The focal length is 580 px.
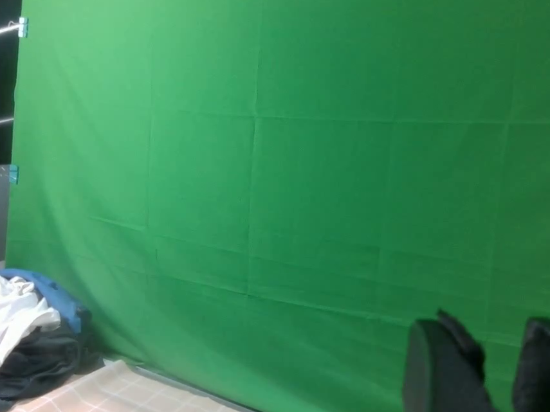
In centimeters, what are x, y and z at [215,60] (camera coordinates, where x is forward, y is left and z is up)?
(71.8, 7.4, 18.1)

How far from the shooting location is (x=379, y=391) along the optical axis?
690mm

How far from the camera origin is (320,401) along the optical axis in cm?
71.7

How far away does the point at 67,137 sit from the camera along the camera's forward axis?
81.4 cm

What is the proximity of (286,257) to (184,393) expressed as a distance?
0.752 feet

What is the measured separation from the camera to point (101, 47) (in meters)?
0.778

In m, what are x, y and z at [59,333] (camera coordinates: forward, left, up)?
(0.759, 0.282, -0.168)

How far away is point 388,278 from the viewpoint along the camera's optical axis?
0.671m

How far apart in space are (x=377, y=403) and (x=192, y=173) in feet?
1.181

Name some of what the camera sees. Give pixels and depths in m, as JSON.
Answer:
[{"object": "green backdrop", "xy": [336, 159], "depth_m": 0.678}]

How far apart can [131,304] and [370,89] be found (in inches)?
17.03

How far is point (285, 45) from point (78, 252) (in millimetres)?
414

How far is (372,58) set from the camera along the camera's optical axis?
65.0cm

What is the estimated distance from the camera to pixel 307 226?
69.9 centimetres

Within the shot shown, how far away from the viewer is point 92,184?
2.643ft
